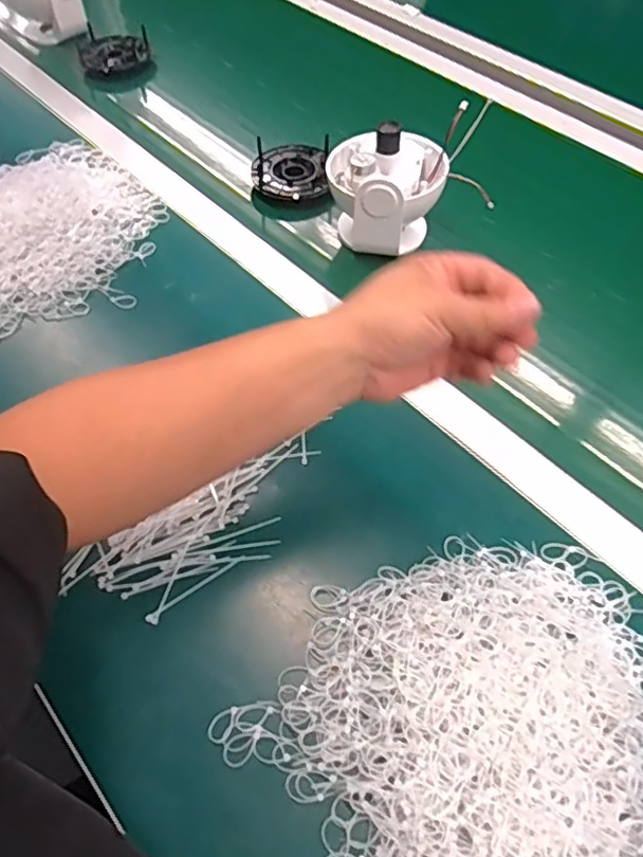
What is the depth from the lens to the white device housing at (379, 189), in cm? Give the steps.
Opposite edges: (387, 121), (387, 256)
Physical span across the line of sight ≈ 13.6 cm
Apparent span = 256 - 121 = 135 px
Focal length ≈ 620 px
Depth = focal length * physical span / apparent span = 620 * 13.6 / 135 = 62.5 cm
